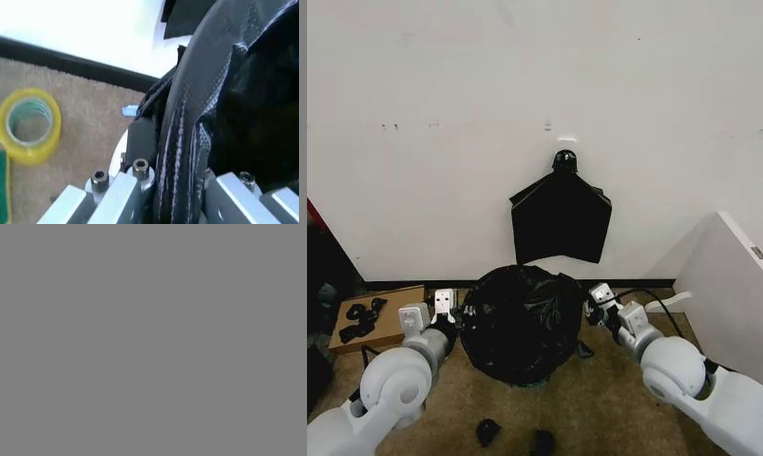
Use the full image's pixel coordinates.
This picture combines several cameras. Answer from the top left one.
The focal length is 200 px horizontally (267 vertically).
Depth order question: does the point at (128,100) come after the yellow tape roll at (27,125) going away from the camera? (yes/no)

Yes

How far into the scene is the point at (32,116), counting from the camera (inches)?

17.7 inches

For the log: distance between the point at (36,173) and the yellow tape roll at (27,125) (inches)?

3.4 inches

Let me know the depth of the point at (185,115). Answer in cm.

8.6 centimetres

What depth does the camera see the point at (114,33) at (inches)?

17.9 inches

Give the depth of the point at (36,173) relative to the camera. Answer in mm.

413 millimetres

